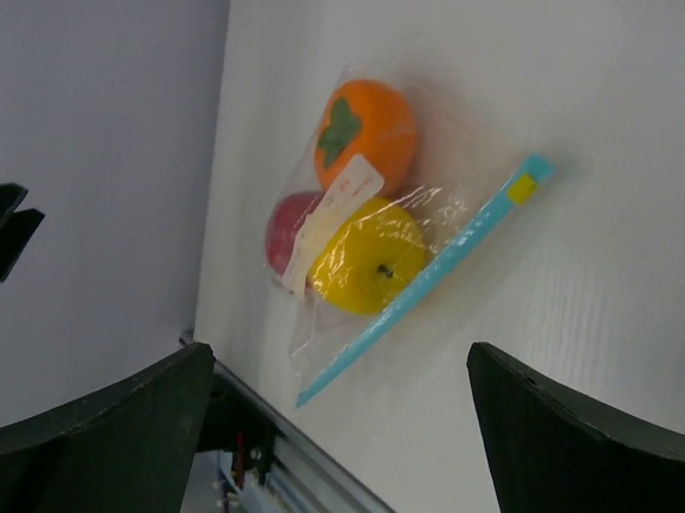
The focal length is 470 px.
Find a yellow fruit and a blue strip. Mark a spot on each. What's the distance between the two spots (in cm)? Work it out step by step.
Yellow fruit: pixel (373, 257), depth ≈ 28.5 cm
Blue strip: pixel (534, 166), depth ≈ 23.2 cm
Gap across the image ≈ 8.9 cm
Depth gap = 28.5 − 23.2 = 5.3 cm
Total distance = √(gap across the image² + depth gap²) = √(8.9² + 5.3²) = 10.4 cm
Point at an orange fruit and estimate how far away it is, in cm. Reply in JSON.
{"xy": [368, 117], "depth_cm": 29.5}
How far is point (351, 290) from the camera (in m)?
0.294
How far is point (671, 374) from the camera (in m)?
0.194
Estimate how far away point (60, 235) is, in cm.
70.2
